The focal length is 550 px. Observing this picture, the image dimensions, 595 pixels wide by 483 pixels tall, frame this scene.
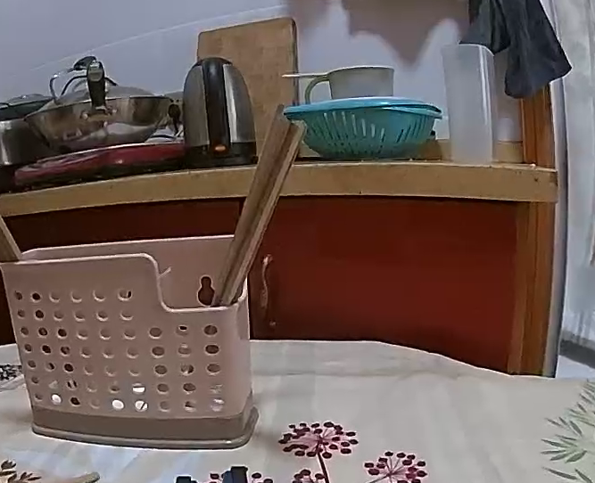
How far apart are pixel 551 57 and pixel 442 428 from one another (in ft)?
2.991

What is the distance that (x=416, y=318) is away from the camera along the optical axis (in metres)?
0.686

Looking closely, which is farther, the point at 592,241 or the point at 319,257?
the point at 592,241

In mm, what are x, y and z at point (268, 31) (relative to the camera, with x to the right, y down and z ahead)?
(-51, -507, 1246)

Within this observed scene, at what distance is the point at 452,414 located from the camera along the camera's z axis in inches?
16.23

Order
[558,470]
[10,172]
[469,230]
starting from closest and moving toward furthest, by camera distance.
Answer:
[558,470], [469,230], [10,172]

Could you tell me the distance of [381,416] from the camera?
414mm

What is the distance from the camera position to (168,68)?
137.3cm

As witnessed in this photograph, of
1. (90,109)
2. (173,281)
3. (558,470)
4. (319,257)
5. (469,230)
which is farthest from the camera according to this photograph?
(90,109)

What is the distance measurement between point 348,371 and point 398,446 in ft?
0.540

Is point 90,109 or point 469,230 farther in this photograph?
point 90,109

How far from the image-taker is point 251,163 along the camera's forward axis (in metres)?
1.101

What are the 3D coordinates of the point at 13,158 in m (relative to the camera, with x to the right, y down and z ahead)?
(-0.646, -0.221, 1.152)

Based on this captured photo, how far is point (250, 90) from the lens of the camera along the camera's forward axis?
4.093 ft

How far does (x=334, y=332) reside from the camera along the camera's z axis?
0.728 metres

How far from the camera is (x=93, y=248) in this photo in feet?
1.370

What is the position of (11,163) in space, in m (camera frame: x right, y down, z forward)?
(-0.651, -0.208, 1.148)

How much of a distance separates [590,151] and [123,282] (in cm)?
124.5

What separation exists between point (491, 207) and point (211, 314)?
1.334 ft

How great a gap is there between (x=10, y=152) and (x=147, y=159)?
1.258ft

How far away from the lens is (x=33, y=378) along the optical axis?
0.386m

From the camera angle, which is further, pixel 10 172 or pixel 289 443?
pixel 10 172

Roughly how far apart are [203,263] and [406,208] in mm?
332
